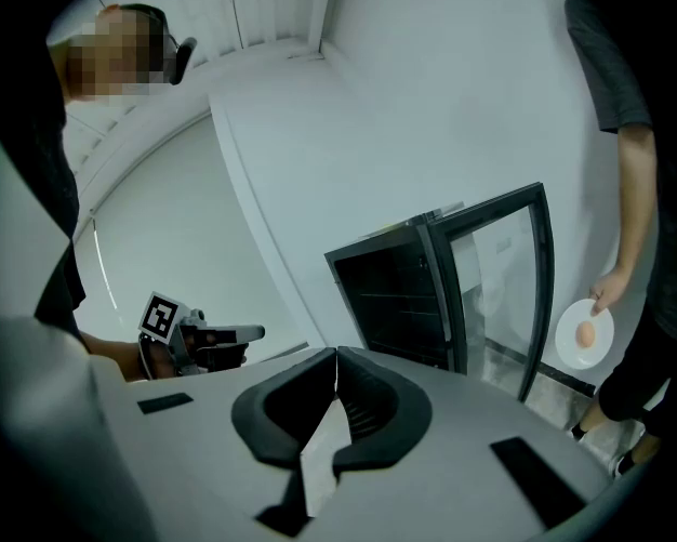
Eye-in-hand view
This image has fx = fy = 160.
Range to point (248, 156)? In centimeters, please. A rough figure will do. Reply in plain English.

Somewhere near 81 cm.

dist point (193, 283) to point (410, 314)? In centimeters, please. A rough figure will do. Reply in plain English.

roughly 142 cm

how far between point (198, 301) and point (350, 198)
In centimeters, please. A rough figure will do. Reply in plain English.

129 cm

Estimate the distance that separates point (304, 340) and point (472, 228). In centimeters, please. A rough figure will do. Reply in plain English.

Best guess: 118 cm.

Say which is more distant from the camera: point (193, 283) or point (472, 228). Reply in plain English.

The more distant is point (193, 283).

How much distance separates the camera from point (198, 301)? In centimeters, please. A rough figure will do. Reply in plain English.

Around 99 cm.

How far does the camera sit from point (410, 314)? In centimeters, please. A rough figure will do. Reply in plain English.

Close to 70 cm.

